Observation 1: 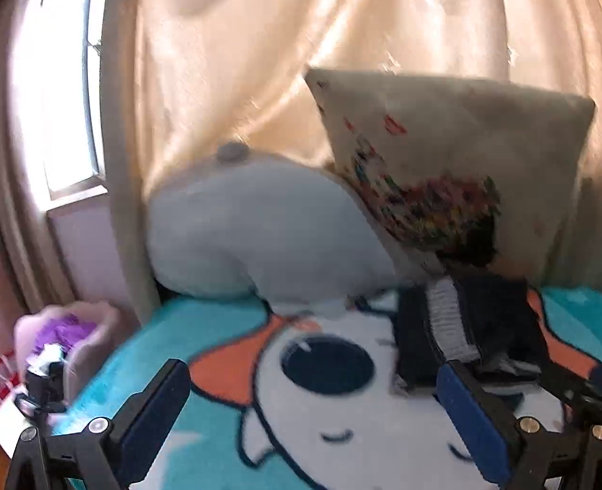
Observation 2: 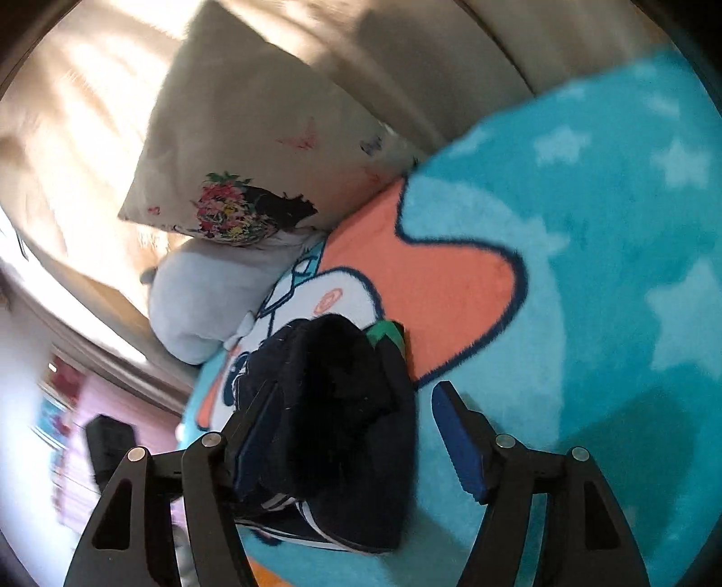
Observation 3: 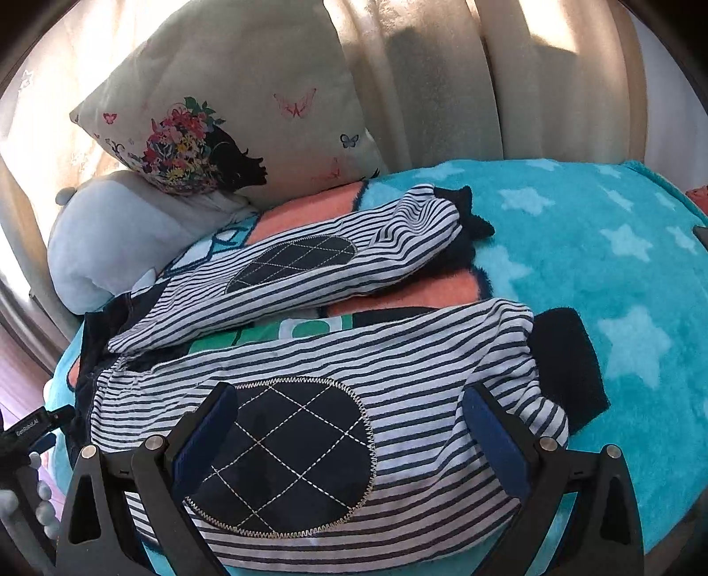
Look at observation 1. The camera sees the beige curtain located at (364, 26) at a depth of 368 mm.
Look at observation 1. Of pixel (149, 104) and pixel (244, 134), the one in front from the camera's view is pixel (149, 104).
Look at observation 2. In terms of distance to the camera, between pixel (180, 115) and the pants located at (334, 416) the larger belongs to pixel (180, 115).
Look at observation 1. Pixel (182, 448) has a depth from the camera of 199 mm.
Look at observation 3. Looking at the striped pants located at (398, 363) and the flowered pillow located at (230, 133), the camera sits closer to the striped pants.
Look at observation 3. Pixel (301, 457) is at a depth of 104 mm.
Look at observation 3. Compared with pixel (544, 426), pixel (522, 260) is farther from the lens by 83 mm.
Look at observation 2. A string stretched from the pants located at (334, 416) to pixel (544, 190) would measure 199 mm.
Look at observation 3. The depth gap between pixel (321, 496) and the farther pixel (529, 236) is 82 mm.
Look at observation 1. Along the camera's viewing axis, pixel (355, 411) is 229 mm out.
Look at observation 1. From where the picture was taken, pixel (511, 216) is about 294 mm away.
